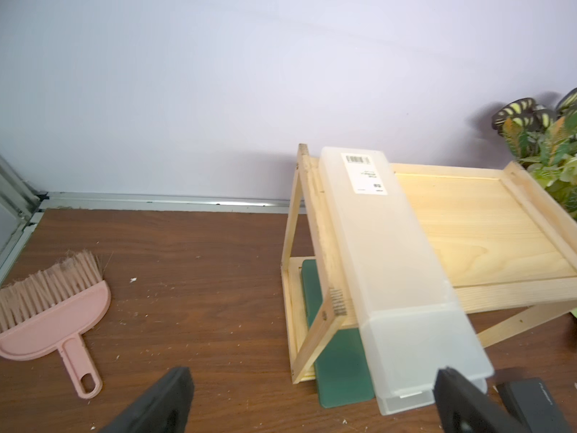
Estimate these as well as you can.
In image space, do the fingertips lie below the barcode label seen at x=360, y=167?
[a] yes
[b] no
a
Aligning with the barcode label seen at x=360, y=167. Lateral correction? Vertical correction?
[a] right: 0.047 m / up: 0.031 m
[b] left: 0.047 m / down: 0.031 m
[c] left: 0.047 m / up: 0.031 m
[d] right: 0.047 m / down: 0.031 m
a
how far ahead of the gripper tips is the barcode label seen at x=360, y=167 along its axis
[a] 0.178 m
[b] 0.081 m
a
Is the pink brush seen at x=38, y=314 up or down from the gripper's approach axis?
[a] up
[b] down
b
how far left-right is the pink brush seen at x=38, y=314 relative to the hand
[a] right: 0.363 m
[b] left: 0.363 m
b
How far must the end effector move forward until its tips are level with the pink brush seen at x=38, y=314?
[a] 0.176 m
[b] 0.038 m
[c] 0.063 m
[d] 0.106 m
a
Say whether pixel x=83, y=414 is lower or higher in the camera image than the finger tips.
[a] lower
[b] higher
a
